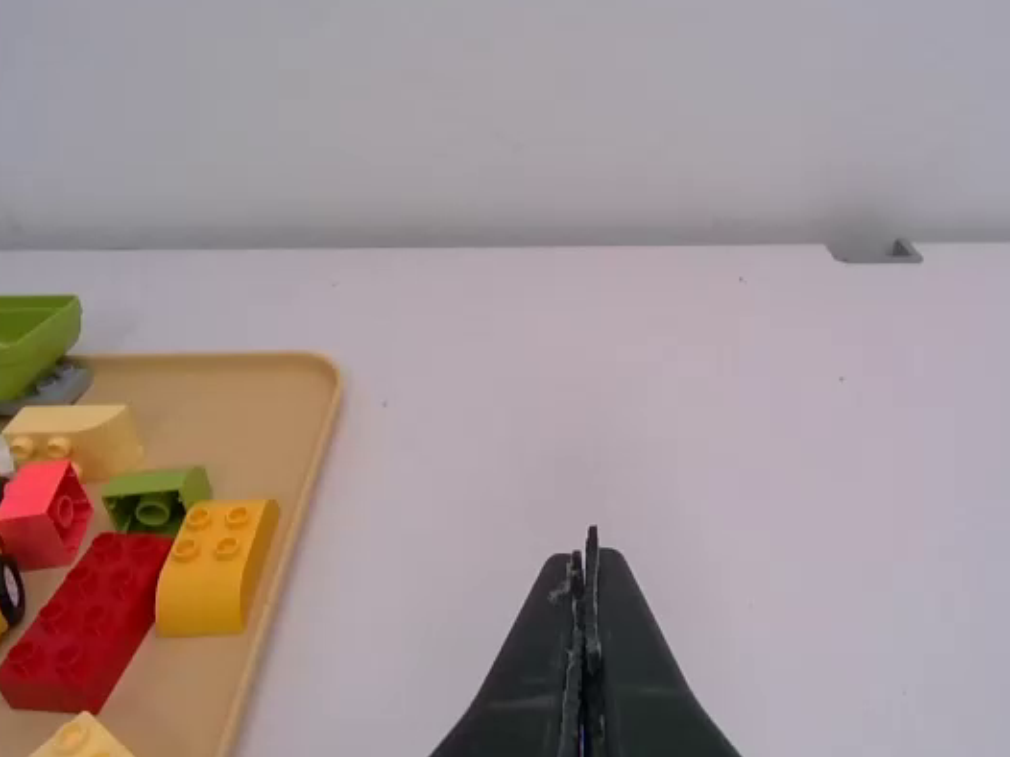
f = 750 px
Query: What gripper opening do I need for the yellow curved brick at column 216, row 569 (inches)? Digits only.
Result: 1.4
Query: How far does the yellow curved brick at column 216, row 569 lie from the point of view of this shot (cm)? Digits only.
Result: 28.8
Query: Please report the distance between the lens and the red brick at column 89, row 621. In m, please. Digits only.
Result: 0.271
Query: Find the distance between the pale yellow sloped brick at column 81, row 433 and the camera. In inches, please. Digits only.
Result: 13.5
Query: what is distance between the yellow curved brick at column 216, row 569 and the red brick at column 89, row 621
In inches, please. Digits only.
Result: 1.7
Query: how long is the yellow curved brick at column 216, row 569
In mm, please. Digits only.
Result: 54
